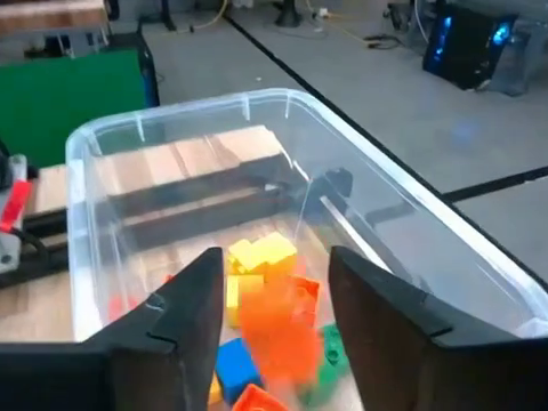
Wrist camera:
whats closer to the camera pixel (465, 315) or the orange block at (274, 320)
pixel (465, 315)
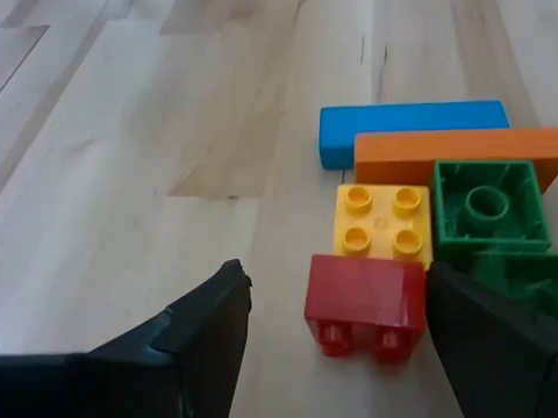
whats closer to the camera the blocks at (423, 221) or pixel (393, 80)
blocks at (423, 221)
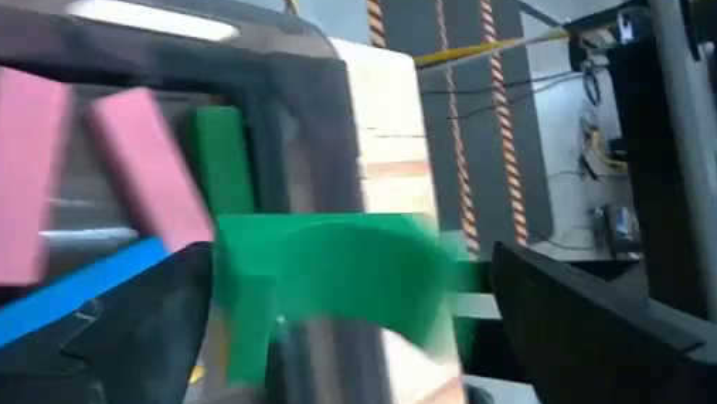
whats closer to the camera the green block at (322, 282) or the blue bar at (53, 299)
green block
